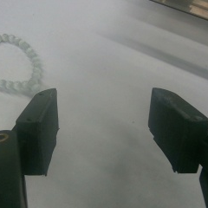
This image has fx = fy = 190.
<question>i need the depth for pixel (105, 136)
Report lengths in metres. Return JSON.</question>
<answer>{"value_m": 0.120}</answer>
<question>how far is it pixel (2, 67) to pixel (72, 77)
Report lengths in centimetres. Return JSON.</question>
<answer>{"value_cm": 5.4}</answer>
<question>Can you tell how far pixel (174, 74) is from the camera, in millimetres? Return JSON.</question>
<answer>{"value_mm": 153}</answer>
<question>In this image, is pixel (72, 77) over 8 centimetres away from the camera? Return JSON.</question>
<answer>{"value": true}</answer>
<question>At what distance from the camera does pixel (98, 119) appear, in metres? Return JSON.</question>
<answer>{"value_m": 0.125}</answer>
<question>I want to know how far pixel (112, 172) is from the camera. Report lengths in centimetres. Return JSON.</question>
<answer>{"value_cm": 11.0}</answer>
